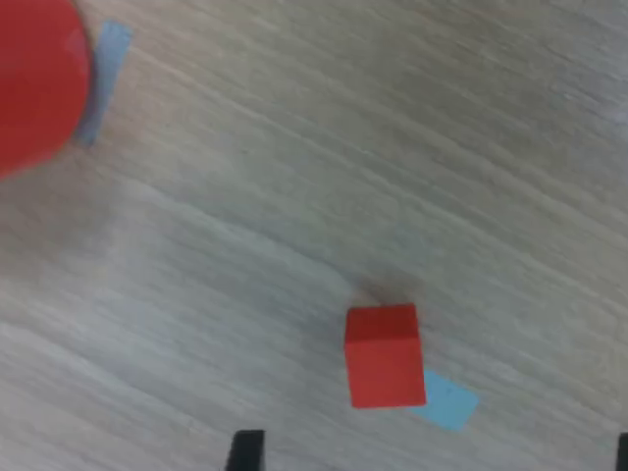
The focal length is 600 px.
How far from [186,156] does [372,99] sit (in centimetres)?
6.7

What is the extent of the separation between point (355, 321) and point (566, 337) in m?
0.075

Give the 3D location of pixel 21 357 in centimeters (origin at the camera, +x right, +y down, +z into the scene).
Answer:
(-11.8, 4.9, 24.5)

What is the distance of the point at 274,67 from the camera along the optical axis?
0.196m

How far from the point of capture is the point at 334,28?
0.190 metres

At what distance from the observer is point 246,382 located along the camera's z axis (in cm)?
23.6

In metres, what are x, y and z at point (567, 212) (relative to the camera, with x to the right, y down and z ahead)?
(0.084, -0.008, 0.200)

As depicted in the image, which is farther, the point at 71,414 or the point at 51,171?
the point at 71,414

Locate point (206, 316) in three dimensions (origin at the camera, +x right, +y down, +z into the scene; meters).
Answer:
(-0.041, 0.030, 0.229)

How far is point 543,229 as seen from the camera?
0.665ft

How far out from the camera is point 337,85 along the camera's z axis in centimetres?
19.5

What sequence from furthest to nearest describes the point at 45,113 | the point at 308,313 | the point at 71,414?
the point at 71,414 > the point at 308,313 > the point at 45,113

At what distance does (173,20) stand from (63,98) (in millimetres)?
43

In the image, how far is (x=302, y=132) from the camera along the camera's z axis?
202mm

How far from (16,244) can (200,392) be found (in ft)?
0.297

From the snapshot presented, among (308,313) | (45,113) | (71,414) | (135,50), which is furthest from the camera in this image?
(71,414)

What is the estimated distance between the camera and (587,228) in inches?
7.90

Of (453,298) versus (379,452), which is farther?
(379,452)

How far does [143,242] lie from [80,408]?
0.081 meters

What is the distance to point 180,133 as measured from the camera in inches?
8.15

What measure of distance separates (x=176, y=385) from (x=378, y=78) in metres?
0.142

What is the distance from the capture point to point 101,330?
0.237 m

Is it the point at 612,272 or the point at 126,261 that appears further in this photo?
the point at 126,261
